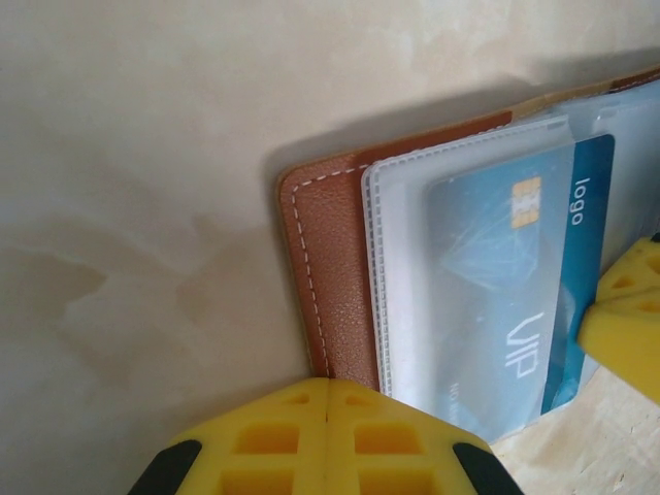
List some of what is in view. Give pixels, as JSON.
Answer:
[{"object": "frosted clear sleeve", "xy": [407, 278]}]

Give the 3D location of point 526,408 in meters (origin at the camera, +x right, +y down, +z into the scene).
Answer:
(0.062, 0.048, 0.123)

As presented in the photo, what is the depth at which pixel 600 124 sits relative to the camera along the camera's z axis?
0.319 ft

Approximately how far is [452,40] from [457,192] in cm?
3.3

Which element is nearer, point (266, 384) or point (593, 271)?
point (266, 384)

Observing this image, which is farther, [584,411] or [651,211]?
[584,411]

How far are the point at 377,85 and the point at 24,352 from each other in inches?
3.01

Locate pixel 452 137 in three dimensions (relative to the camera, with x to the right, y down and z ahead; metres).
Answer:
(0.027, -0.023, 0.084)

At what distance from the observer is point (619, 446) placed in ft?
0.73

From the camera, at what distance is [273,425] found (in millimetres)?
71

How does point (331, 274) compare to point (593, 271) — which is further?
point (593, 271)

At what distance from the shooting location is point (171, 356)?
74 millimetres

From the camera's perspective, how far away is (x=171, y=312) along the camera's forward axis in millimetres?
72

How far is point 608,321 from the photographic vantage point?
0.11m

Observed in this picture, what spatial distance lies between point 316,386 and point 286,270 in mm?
25

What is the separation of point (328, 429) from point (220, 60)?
2.46 inches

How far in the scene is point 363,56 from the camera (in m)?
0.08

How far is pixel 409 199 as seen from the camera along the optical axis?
8.0 centimetres
